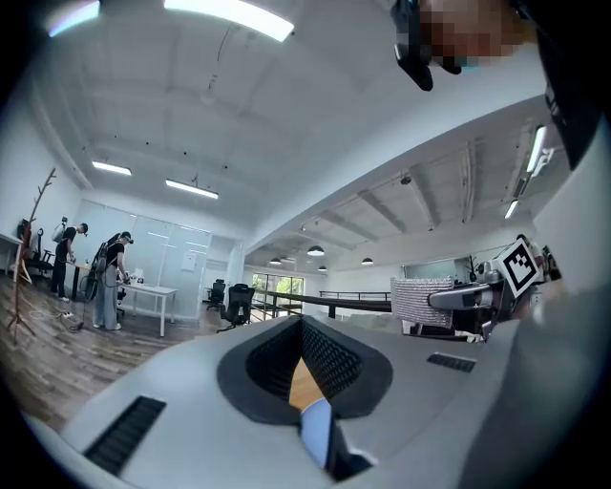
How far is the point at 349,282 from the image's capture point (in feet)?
18.41

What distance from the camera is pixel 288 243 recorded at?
19.383 feet

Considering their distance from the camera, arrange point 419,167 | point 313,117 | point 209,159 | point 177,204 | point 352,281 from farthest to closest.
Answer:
point 352,281 → point 177,204 → point 209,159 → point 419,167 → point 313,117

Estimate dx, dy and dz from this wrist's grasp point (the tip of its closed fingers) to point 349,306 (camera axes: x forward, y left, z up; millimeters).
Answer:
(961, -370, -444)

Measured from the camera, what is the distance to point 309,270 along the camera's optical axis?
588.0cm

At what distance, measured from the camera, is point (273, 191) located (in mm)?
3148

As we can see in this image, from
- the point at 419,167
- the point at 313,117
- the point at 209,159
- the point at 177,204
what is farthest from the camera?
the point at 177,204

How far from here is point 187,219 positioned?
2977mm

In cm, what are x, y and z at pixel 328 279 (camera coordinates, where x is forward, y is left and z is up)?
(578.2, -107.5, -145.0)

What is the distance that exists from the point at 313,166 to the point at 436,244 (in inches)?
194.64

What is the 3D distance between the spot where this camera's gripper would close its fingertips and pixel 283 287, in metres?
5.58

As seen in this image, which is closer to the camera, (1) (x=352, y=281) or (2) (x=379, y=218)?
(2) (x=379, y=218)

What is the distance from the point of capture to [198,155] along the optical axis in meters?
2.33

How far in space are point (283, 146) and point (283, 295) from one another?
2.64 metres

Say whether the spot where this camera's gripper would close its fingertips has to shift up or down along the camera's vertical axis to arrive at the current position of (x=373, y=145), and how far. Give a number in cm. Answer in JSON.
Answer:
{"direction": "up", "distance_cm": 106.8}

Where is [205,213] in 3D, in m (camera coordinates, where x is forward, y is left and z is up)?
(3.268, 2.515, 0.803)

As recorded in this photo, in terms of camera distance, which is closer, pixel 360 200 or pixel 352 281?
pixel 360 200

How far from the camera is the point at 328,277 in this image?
19.011 ft

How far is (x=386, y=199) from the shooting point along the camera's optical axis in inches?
129.83

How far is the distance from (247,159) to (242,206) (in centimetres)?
154.4

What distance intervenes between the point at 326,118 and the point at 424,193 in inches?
113.02

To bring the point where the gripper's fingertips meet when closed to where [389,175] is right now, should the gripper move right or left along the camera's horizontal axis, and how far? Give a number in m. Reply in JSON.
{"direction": "right", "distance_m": 0.848}

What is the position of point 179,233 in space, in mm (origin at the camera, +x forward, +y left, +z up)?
(2832, 2990, 263)

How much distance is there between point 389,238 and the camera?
5191 mm

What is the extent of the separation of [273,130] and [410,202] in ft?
12.25

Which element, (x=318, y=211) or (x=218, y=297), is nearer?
(x=318, y=211)

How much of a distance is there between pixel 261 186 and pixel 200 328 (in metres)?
3.57
